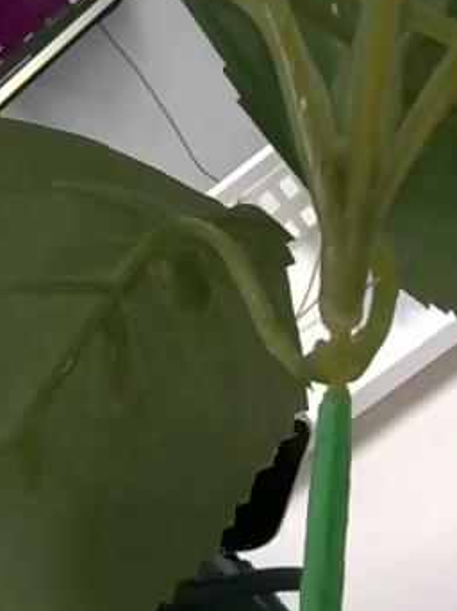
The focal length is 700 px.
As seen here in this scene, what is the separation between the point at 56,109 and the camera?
2057 mm

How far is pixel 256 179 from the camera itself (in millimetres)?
700

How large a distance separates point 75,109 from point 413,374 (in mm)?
1745

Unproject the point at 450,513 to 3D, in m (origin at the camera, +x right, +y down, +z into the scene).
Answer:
(0.148, 0.139, 0.448)

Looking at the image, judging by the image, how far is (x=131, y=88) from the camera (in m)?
2.10

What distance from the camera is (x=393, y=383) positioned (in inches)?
20.48

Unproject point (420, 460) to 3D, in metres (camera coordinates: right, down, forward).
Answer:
(0.138, 0.111, 0.490)

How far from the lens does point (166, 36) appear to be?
207.2 centimetres

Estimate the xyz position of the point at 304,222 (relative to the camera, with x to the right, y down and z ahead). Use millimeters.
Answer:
(80, -85, 731)

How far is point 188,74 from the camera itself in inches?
83.70

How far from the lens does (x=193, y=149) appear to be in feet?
7.28

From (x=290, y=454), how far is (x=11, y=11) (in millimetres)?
1966

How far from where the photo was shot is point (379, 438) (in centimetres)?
52.4

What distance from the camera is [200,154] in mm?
2236
